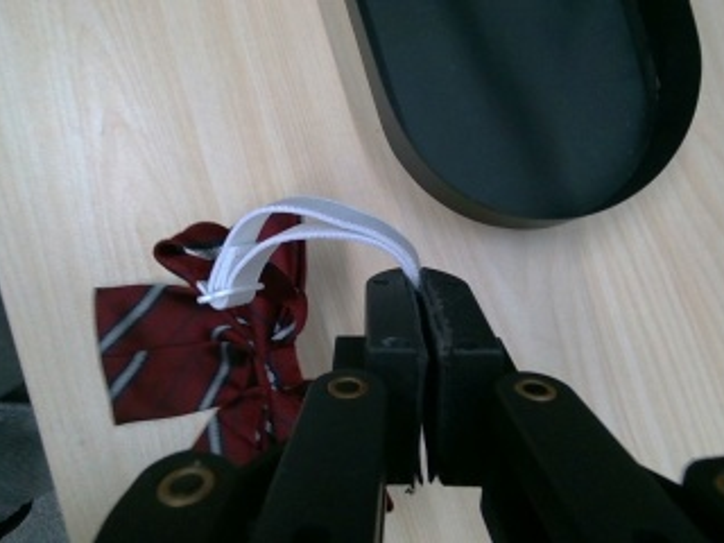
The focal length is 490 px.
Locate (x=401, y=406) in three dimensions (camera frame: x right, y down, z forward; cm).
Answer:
(0.6, 2.1, 7.7)

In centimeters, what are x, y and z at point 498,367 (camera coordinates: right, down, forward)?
(2.1, 1.5, 7.6)

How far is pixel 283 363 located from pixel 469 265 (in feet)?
0.336

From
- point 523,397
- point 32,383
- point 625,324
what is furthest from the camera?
point 625,324

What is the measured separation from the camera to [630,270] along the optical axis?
0.254 m

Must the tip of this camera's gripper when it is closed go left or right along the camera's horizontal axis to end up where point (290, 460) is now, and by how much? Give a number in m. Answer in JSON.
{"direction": "left", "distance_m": 0.017}

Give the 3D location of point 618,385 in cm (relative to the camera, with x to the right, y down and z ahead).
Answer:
(13.1, 5.8, 24.9)

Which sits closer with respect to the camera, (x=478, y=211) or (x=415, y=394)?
(x=415, y=394)

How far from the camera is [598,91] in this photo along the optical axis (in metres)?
0.256

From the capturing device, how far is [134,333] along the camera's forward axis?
0.225 meters

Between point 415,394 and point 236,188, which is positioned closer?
point 415,394

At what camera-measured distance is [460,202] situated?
0.756ft

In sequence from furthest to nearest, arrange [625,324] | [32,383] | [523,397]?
[625,324], [32,383], [523,397]

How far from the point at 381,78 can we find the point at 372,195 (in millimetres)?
55

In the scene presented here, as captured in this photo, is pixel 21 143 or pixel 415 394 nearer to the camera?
pixel 415 394

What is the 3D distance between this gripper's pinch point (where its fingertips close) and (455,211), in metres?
0.144

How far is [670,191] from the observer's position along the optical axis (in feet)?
0.851

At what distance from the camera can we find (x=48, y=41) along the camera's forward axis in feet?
0.775

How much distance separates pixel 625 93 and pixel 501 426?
251mm

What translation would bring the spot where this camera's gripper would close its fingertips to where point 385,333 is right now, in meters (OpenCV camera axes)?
(-0.005, 0.004, -0.031)

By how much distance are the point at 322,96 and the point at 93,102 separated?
4.33 inches

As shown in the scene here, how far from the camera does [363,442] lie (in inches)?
2.36

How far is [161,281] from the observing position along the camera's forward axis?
23.2cm

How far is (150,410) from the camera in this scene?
225 mm

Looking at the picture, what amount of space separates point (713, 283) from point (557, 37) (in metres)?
0.154

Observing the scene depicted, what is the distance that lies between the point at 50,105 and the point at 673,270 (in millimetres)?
323

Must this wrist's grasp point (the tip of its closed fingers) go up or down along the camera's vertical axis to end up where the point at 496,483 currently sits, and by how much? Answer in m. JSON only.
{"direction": "down", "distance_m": 0.025}
